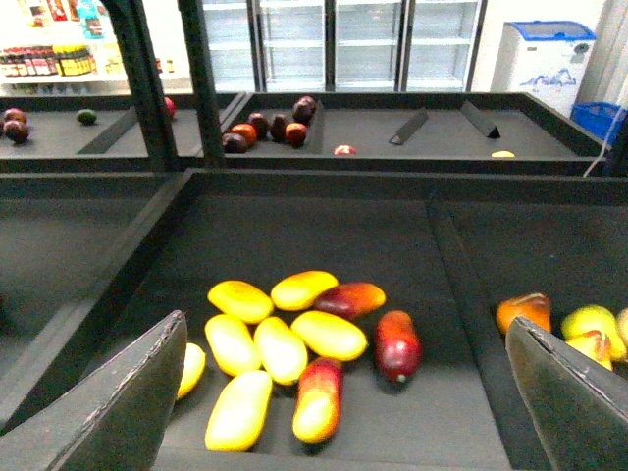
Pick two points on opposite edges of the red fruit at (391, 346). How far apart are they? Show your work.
Real span ≈ 6.5 cm
Opposite edges: (375, 346), (421, 346)
Apparent span = 421 - 375 = 46 px
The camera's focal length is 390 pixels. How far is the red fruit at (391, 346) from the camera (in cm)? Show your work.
Distance from the camera = focal length × real span / apparent span = 390 × 6.5 / 46 = 55.1 cm
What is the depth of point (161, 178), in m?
0.99
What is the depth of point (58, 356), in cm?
51.7
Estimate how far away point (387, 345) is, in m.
0.55
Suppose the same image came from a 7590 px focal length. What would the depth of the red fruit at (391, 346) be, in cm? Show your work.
Distance from the camera = focal length × real span / apparent span = 7590 × 6.5 / 46 = 1072.5 cm
